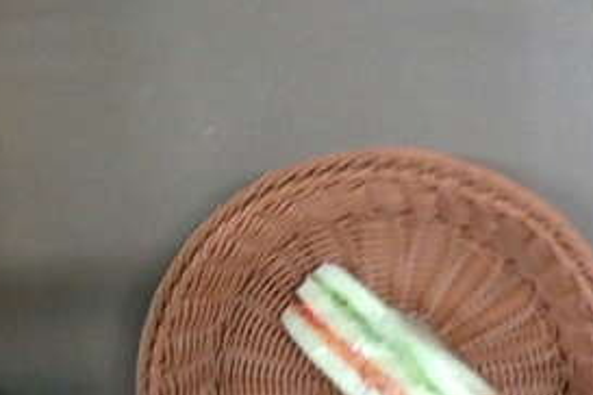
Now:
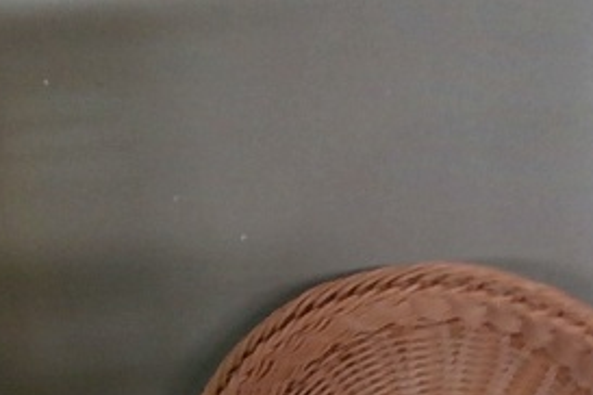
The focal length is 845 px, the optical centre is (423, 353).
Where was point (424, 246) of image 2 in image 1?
[380, 142]
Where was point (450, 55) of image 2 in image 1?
out of view
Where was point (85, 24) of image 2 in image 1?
out of view
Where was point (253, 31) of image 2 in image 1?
out of view
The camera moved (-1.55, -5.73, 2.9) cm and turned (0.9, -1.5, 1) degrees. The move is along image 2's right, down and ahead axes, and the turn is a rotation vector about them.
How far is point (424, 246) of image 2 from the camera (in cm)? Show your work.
Same point in image 1: (380, 142)
Lens distortion: small
Corrected for the turn = (380, 142) rotated by (-0.9, 1.5, -1) degrees = (399, 157)
Shift in y = 157 - 246 = -89 px
Pixels from centre = 157 - 353 = -196 px
Depth = (focal length * move down - pixels from centre * move ahead) / shift = (845 * (-5.73) - (-196) * 2.9) / (-89) = (-4841.85 - (-568.4)) / (-89) = -4273.45 / (-89) = 48.0 cm
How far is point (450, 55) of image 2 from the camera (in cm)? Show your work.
Same point in image 1: out of view, so can't triangulate
Depth by eye: about 45.2 cm
